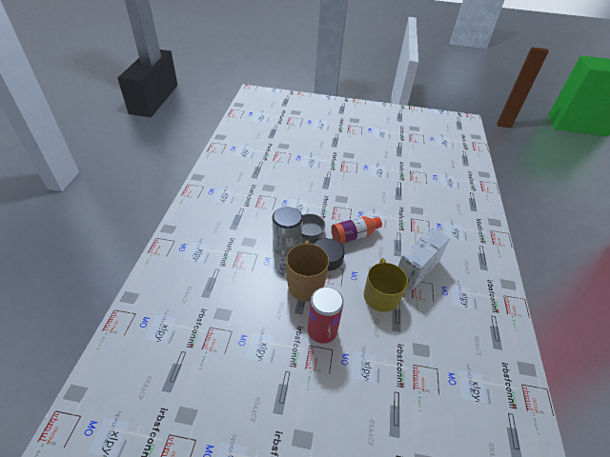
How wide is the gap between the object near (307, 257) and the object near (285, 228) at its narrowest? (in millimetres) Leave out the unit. 27
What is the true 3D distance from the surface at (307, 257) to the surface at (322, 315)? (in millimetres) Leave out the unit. 202
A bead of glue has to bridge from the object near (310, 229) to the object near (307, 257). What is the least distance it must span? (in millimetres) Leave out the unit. 64
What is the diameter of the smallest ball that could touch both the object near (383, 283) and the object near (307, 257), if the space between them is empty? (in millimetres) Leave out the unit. 91
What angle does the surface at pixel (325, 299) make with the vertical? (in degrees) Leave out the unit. 90
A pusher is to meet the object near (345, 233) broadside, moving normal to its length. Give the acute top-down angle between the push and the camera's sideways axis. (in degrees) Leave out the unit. 65
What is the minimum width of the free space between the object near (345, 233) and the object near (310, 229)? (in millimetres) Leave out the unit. 15
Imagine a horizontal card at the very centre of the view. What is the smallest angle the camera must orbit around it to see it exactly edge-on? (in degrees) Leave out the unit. 47
